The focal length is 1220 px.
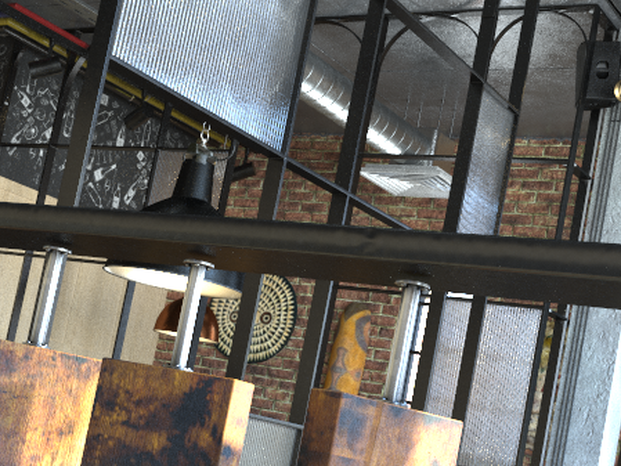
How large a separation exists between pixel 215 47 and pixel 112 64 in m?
0.37

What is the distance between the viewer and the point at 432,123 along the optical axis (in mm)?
7045

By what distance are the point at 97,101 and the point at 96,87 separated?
3cm

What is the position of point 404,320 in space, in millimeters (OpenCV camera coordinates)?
(31, 29, 403)

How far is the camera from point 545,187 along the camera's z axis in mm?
6854

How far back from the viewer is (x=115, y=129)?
24.5 ft

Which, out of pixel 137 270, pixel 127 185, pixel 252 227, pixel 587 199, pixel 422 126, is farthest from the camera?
pixel 127 185

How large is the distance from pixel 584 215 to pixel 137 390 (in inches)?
189

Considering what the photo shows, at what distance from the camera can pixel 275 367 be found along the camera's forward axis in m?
7.43

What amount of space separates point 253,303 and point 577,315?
7.40 ft

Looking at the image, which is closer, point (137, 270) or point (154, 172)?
point (137, 270)

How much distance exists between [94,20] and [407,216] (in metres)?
2.31

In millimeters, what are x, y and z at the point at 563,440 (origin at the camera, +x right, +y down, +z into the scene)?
(1001, 825, 4886)

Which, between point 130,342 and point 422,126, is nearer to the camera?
point 422,126

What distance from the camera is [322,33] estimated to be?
590 cm

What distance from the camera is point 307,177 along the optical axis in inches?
130

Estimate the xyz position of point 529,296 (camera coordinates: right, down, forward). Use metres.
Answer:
(0.07, 0.02, 0.40)

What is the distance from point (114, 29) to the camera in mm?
2559

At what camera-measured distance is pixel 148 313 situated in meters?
7.84

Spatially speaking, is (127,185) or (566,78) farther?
(127,185)

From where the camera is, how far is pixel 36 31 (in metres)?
6.05

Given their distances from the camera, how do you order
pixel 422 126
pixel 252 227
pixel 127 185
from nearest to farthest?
pixel 252 227, pixel 422 126, pixel 127 185

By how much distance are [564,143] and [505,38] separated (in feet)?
4.82
